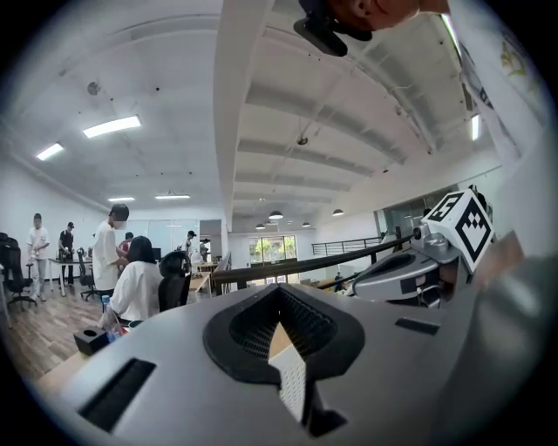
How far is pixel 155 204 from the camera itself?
3920 millimetres

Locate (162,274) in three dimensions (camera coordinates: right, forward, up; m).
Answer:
(-0.711, 0.629, -0.338)

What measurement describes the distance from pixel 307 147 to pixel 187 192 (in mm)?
4584

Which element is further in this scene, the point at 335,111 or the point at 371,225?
the point at 371,225

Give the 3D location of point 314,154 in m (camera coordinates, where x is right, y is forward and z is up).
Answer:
(1.137, 3.778, 2.049)

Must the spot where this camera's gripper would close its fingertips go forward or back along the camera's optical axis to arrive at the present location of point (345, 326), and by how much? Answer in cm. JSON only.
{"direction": "back", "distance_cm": 6.5}

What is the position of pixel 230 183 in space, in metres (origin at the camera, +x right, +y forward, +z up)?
(-0.727, 1.938, 0.574)

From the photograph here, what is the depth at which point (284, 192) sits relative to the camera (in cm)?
567.3

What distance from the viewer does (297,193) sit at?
5939 mm

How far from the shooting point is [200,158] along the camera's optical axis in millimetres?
3196

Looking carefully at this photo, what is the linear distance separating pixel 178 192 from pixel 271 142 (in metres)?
3.951

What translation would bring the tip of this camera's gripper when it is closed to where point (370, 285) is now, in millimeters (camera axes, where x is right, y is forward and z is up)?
(95, 10, -19)

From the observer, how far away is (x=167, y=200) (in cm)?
414.9

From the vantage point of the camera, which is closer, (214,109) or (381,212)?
(214,109)

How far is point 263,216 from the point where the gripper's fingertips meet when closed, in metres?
6.602

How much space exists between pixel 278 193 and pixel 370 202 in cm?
422.6

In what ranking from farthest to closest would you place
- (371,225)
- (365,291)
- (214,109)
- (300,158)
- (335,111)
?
(371,225), (300,158), (335,111), (214,109), (365,291)

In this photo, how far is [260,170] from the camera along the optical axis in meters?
4.282

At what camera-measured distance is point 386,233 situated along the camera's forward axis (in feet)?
16.860

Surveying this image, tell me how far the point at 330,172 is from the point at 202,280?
5.167 metres

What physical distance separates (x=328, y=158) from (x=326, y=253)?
454.5cm

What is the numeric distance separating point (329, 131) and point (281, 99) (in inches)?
58.26

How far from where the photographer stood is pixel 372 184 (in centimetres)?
505.8

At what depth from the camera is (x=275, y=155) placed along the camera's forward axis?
340.2cm

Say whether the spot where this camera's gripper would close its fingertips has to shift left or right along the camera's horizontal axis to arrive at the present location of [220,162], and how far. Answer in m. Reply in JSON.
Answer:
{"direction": "left", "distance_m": 0.679}

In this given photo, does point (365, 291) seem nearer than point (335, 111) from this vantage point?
Yes

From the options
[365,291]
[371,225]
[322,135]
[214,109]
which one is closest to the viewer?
[365,291]
